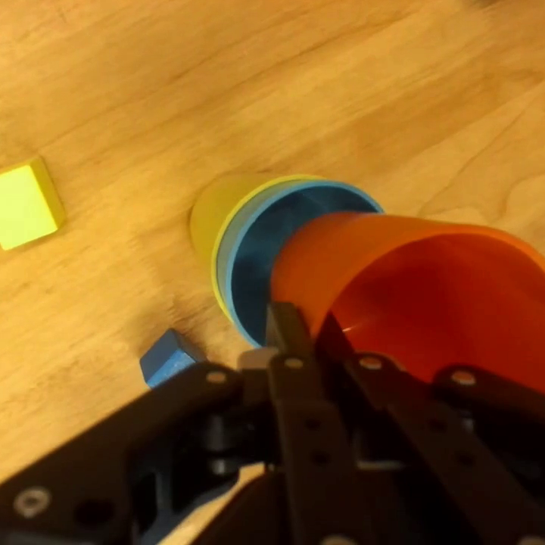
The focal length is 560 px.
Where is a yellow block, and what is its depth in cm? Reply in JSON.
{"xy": [17, 194], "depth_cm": 26.2}
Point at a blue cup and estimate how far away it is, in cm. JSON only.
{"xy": [296, 201], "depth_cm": 23.1}
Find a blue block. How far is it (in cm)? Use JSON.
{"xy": [172, 354], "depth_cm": 31.0}
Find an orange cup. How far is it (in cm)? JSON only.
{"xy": [440, 292], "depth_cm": 20.4}
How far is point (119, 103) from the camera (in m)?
0.29
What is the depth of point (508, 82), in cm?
33.9
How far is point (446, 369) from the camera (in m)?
0.12
